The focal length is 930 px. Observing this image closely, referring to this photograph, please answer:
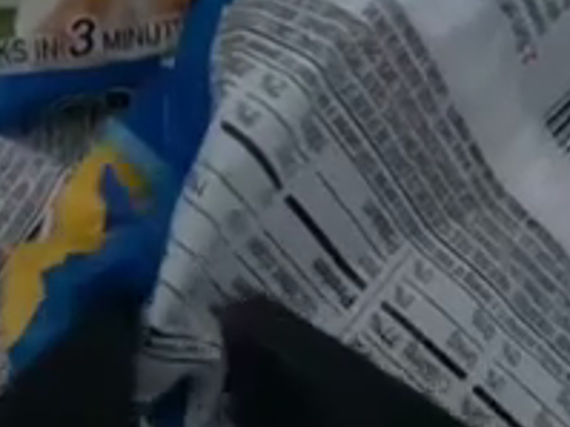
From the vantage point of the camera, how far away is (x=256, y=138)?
0.309 ft

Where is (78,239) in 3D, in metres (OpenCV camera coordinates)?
(-0.024, 0.003, 0.104)

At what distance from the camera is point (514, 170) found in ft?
0.373

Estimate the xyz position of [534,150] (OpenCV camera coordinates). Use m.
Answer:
(0.028, -0.007, 0.115)

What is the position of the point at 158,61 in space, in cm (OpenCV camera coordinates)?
(-1.9, -2.3, 13.9)

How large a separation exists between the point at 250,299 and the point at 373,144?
0.021 meters

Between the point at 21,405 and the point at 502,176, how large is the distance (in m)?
0.064

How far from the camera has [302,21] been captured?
0.326ft

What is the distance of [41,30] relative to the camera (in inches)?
5.25

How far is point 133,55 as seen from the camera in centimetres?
13.7

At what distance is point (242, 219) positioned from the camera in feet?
0.316

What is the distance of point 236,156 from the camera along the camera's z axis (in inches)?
3.71

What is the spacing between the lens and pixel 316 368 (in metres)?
0.085

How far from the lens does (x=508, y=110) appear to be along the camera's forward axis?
0.365 feet
